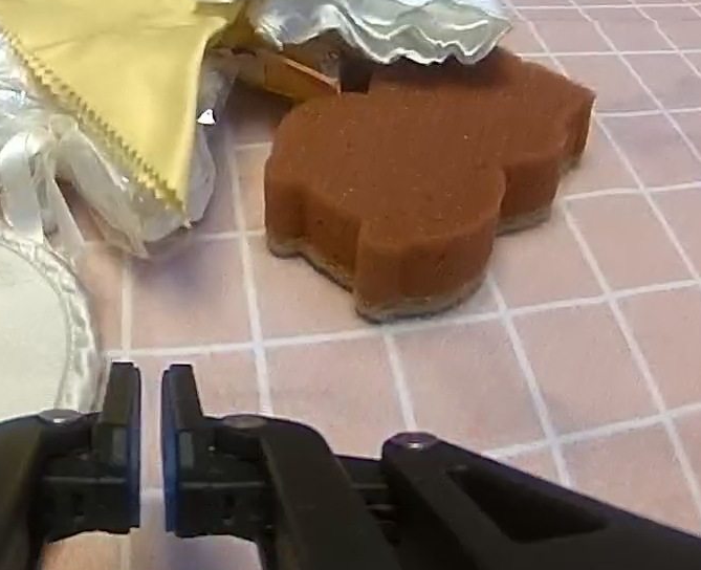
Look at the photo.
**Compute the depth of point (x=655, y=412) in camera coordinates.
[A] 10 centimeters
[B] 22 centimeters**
[B]

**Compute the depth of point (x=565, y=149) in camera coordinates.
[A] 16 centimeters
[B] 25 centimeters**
[B]

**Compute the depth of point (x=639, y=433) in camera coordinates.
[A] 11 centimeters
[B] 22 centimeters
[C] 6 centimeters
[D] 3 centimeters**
[B]

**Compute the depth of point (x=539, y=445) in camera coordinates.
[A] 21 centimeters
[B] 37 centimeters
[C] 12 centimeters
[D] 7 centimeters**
[A]

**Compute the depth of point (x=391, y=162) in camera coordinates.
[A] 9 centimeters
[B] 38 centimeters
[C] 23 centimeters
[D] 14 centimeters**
[C]

